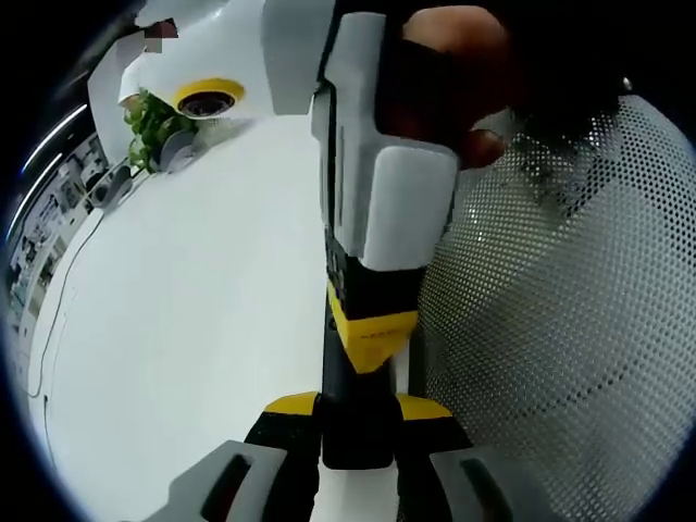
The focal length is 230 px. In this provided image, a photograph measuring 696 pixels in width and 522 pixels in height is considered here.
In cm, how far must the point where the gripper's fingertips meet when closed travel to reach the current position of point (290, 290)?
7.3

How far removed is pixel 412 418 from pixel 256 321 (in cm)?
11.8

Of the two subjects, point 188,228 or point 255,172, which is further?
point 255,172

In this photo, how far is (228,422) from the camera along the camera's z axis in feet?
0.345

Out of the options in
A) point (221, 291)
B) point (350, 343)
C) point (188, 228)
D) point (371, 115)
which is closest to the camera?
point (371, 115)

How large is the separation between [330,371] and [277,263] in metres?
0.102

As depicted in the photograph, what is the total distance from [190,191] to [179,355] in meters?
0.265

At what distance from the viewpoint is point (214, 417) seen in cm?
10.6

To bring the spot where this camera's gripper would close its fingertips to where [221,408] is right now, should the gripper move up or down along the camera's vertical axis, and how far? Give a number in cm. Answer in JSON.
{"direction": "down", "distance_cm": 3.2}

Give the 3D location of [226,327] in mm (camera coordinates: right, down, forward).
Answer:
(-95, 35, 143)

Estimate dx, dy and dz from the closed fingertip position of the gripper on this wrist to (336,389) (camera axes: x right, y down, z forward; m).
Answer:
(-0.009, 0.003, -0.022)

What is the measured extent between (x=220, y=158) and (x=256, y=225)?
10.63 inches

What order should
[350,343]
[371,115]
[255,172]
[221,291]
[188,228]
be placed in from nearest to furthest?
[371,115] < [350,343] < [221,291] < [188,228] < [255,172]

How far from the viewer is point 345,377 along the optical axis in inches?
4.15

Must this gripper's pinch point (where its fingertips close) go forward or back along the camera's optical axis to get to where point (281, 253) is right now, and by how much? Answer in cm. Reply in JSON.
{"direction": "forward", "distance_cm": 5.7}

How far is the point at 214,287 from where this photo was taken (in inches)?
6.42

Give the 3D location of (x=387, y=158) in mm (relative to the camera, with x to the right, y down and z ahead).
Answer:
(5, -21, 36)

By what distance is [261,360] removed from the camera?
5.15 inches

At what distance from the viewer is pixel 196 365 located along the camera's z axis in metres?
0.124

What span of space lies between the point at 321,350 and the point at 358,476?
81 mm

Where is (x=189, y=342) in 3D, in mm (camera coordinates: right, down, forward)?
(-129, 47, 135)

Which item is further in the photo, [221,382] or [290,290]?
[290,290]

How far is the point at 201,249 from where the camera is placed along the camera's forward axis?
18.9cm

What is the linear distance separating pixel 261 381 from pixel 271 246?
11.3 cm

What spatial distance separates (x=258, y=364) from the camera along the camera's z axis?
129 mm

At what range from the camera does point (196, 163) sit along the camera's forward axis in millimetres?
337

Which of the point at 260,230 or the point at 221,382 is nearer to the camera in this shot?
the point at 221,382
